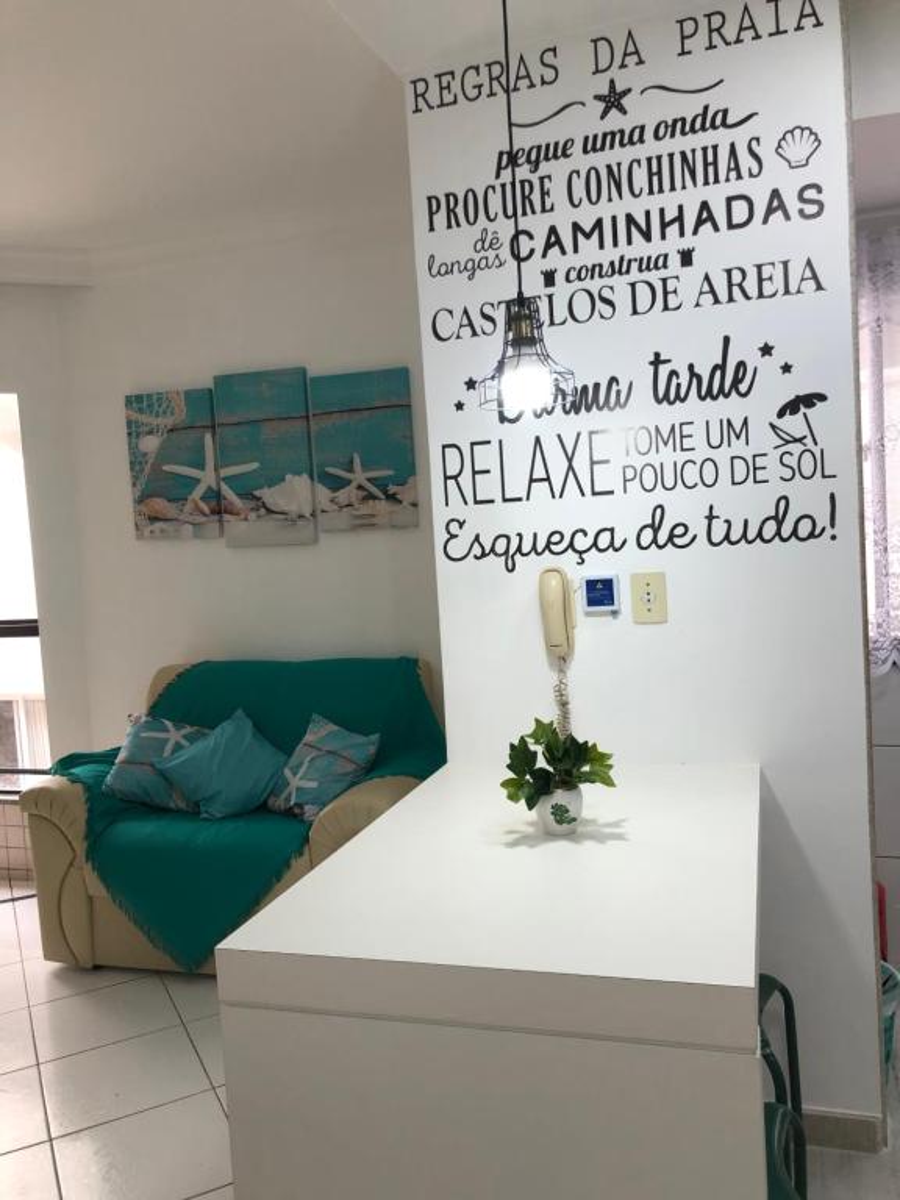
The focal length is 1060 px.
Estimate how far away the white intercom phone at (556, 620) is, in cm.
240.4
